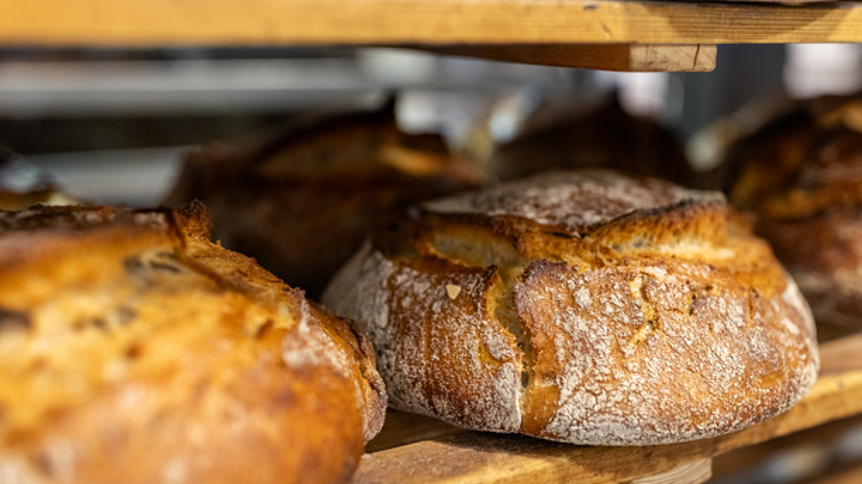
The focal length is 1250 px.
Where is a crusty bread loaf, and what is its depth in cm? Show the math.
Pixel: (581, 310)
Opposite edges: (331, 289), (813, 331)
Apparent span = sqrt((813 - 331)^2 + (331 - 289)^2) = 484 px
Actual span: about 24.0 cm
Distance = focal length * actual span / apparent span = 1250 * 24.0 / 484 = 62.0 cm
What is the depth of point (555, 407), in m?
0.597
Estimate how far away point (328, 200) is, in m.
0.792
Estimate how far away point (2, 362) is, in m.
0.483
